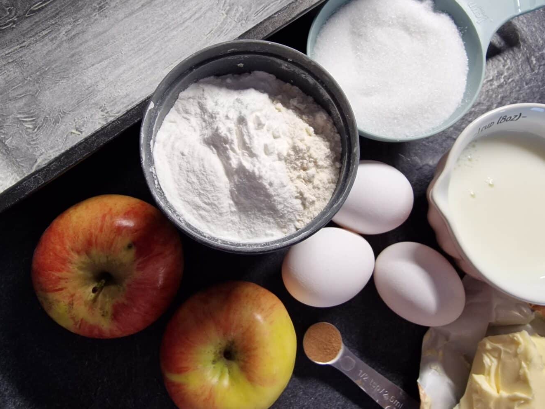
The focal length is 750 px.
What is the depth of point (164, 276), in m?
0.392
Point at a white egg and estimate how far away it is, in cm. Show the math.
Position in the image: (328, 268)
Edge pixels: (285, 284), (372, 250)
Apparent size = sqrt((372 - 285)**2 + (284 - 250)**2) = 93 px
True size ~ 5.0 cm
Depth = focal length * true size / apparent size = 750 * 5.0 / 93 = 40.3 cm
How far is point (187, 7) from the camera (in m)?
0.449
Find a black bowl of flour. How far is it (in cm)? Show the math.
Position in the image: (246, 65)
Edge pixels: (143, 120), (356, 133)
Apparent size = sqrt((356 - 143)**2 + (133 - 120)**2) = 213 px
True size ~ 10.4 cm
Depth = focal length * true size / apparent size = 750 * 10.4 / 213 = 36.6 cm
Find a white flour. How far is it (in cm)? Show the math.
Position in the image: (247, 157)
Edge pixels: (154, 145), (338, 169)
Apparent size = sqrt((338 - 154)**2 + (169 - 145)**2) = 186 px
True size ~ 8.9 cm
Depth = focal length * true size / apparent size = 750 * 8.9 / 186 = 35.9 cm
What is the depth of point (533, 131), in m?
0.414
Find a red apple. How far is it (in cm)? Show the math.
Position in the image: (107, 267)
Edge pixels: (39, 299), (177, 234)
Apparent size = sqrt((177 - 39)**2 + (299 - 234)**2) = 153 px
True size ~ 7.8 cm
Depth = focal length * true size / apparent size = 750 * 7.8 / 153 = 38.2 cm
